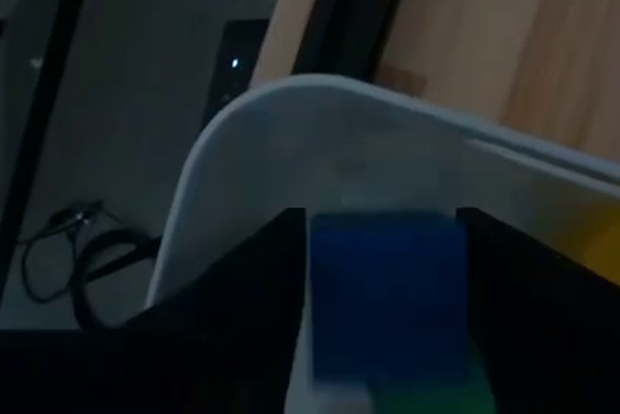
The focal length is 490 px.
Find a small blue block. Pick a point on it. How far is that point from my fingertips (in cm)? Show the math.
Where the fingertips would meet: pixel (390, 231), depth: about 11.0 cm
Small blue block: pixel (390, 329), depth: about 8.4 cm
Forward = object depth - fingertip depth = 8.4 - 11.0 = -2.6 cm
Right of the fingertips: about -0.2 cm
Down from the fingertips: about 1.3 cm
Total distance = sqrt(forward^2 + right^2 + down^2) = sqrt((-2.6)^2 + (-0.2)^2 + 1.3^2) = 2.9 cm
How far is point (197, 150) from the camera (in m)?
0.081
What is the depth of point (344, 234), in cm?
8.5
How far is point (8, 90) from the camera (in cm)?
122.6
